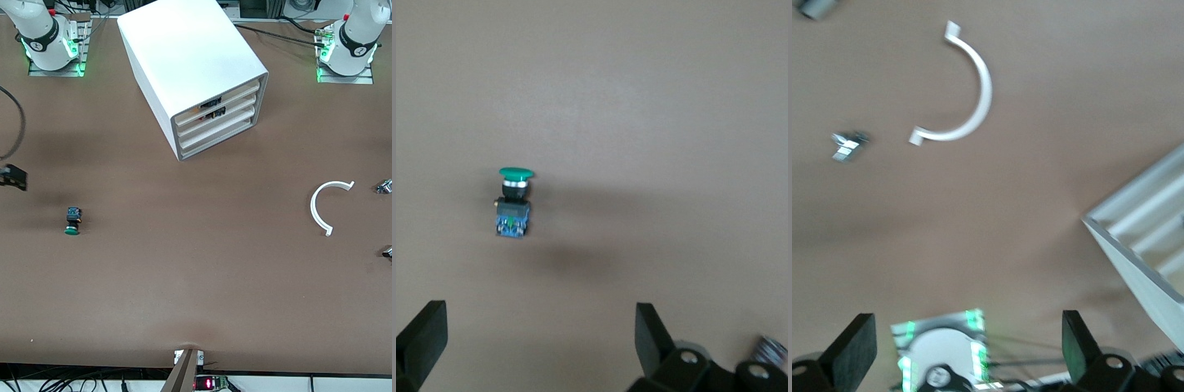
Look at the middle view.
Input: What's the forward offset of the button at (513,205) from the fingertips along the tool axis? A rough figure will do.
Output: 0.21 meters.
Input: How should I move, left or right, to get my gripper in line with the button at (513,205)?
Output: Left.
